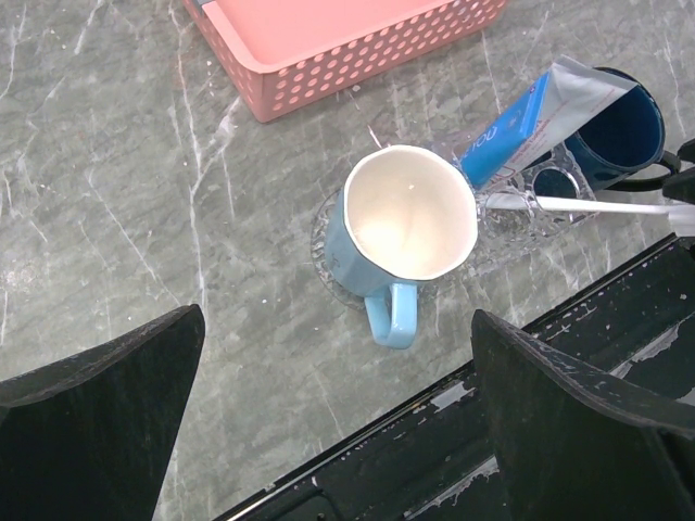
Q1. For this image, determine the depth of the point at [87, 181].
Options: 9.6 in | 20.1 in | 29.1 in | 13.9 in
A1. 13.9 in

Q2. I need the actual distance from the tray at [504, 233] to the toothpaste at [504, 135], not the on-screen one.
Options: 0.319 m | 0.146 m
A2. 0.146 m

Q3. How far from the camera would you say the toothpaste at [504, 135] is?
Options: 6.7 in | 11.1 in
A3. 11.1 in

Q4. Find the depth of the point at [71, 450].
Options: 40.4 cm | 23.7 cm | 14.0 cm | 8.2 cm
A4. 8.2 cm

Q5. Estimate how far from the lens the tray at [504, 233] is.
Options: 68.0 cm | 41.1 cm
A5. 41.1 cm

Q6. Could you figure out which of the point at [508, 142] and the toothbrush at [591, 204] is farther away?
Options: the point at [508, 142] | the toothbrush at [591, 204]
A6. the toothbrush at [591, 204]

